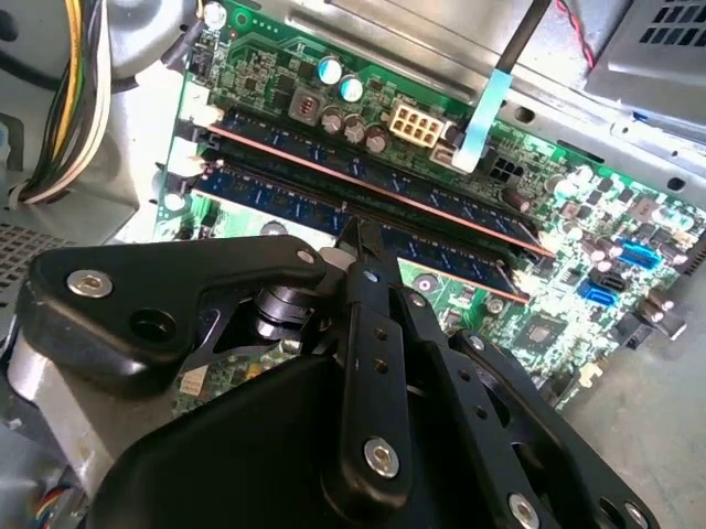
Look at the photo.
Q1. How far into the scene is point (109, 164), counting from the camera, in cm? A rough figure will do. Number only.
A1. 18

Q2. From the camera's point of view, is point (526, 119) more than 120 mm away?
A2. Yes

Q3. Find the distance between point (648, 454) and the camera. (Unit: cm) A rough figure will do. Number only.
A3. 21

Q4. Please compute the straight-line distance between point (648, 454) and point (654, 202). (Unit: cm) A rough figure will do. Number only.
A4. 12

